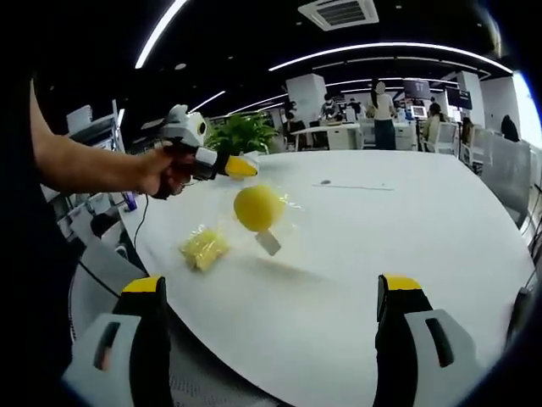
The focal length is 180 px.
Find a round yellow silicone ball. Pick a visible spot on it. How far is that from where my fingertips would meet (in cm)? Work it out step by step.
Where the fingertips would meet: at (287, 273), depth ~ 12.8 cm
Round yellow silicone ball: at (257, 208), depth ~ 26.4 cm
Ahead = object depth - fingertip depth = 26.4 - 12.8 = 13.6 cm
Right of the fingertips ~ -3.3 cm
Down from the fingertips ~ -4.4 cm
Straight-line distance = sqrt(ahead**2 + right**2 + down**2) = sqrt(13.6**2 + (-3.3)**2 + (-4.4)**2) = 14.7 cm
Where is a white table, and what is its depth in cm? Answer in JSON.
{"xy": [406, 229], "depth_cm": 29.6}
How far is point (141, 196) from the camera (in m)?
1.326
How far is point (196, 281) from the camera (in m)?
0.308
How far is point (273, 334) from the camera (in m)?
0.187
